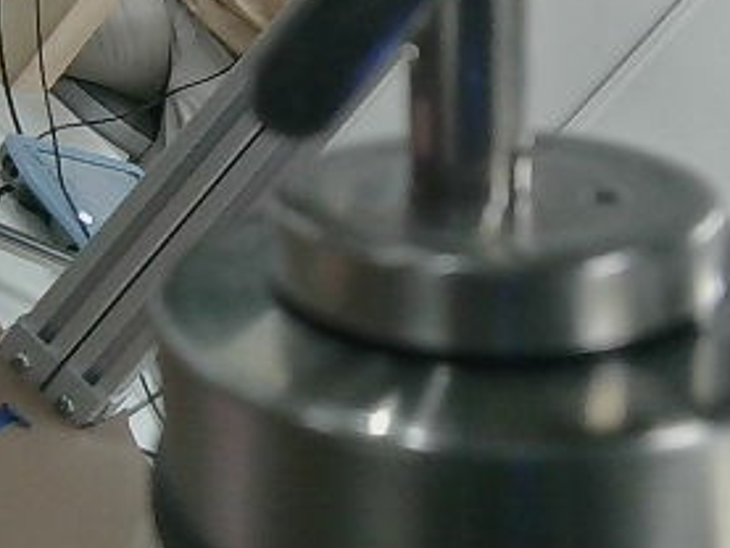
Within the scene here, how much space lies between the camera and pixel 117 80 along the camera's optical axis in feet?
5.276

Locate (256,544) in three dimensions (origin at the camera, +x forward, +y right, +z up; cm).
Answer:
(21.8, -1.9, -4.8)

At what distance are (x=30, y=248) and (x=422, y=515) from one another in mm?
777

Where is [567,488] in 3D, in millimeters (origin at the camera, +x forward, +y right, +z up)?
(199, 33, -35)

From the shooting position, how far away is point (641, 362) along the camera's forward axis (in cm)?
22.1

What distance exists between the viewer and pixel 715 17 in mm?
2358

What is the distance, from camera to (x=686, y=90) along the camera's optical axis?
2390 mm

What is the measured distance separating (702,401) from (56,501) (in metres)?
0.420

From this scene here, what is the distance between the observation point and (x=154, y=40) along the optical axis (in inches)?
63.16

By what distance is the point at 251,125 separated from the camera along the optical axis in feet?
1.916

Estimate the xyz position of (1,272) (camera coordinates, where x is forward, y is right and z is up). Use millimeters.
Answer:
(898, -268, 1)

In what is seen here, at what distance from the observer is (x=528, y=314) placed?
0.685ft

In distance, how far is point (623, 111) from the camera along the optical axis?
7.930 feet

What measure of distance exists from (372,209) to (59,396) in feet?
1.402

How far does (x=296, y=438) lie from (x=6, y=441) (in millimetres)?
411

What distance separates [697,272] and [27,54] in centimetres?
114.1

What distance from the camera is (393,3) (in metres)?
0.206

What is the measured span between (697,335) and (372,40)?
88 mm
